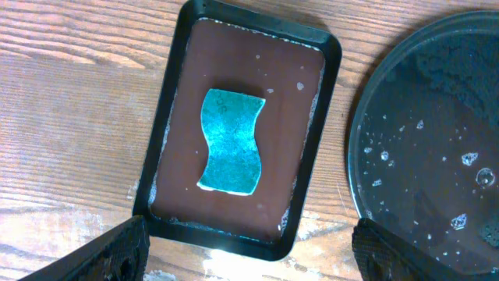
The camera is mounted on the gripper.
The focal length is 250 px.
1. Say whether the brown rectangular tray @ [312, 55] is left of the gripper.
no
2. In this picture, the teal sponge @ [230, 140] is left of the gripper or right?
Left for the teal sponge @ [230, 140].
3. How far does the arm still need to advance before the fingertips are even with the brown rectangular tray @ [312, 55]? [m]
0.263 metres along the approach axis.
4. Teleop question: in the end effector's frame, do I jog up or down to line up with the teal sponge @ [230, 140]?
Move the gripper down.
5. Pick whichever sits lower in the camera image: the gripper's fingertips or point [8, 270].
In the camera image, point [8, 270] appears lower than the gripper's fingertips.
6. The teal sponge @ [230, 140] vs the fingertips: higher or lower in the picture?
The teal sponge @ [230, 140] is higher in the picture.
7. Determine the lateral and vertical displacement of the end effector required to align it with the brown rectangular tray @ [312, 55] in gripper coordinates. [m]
Go 0.077 metres right and 0.029 metres up.
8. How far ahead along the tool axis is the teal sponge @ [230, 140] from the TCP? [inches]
7.6 inches or so.
